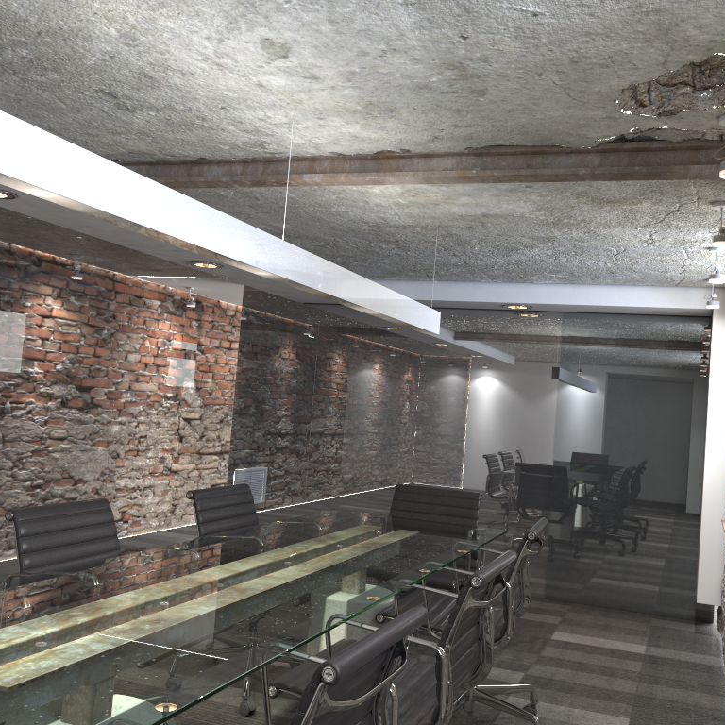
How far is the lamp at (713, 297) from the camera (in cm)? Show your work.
Edge pixels: (710, 279), (710, 309)
Real span ≈ 18.0 cm
Apparent span = 309 − 279 = 30 px
Focal length ≈ 840 px
Depth = focal length × real span / apparent span = 840 × 18.0 / 30 = 504.0 cm
